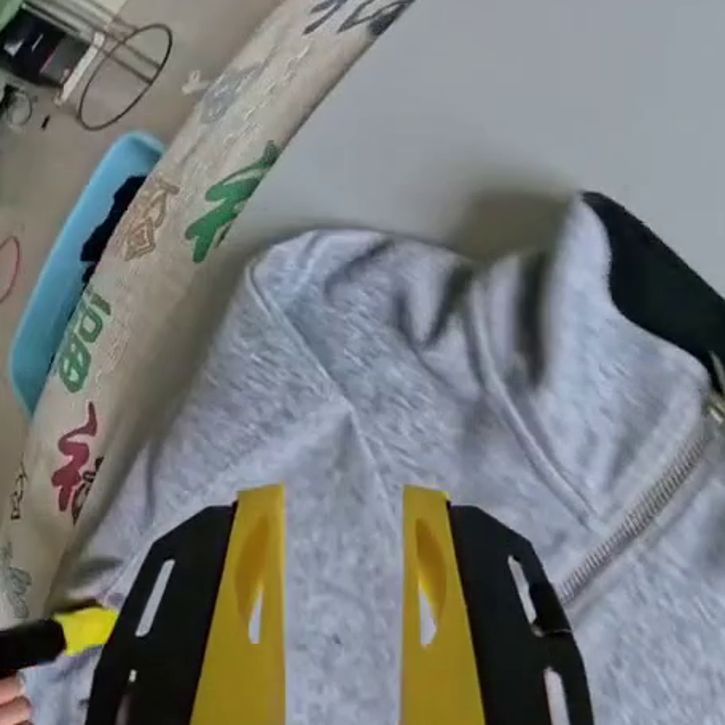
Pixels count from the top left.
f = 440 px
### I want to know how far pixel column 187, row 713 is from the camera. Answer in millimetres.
50 millimetres

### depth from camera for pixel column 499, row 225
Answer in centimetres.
19.4 centimetres

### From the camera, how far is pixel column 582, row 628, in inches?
6.0 inches

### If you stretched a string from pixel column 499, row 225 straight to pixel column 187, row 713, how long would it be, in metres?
0.202 metres

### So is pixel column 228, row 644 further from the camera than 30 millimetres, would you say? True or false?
true

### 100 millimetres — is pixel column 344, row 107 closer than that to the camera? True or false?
false

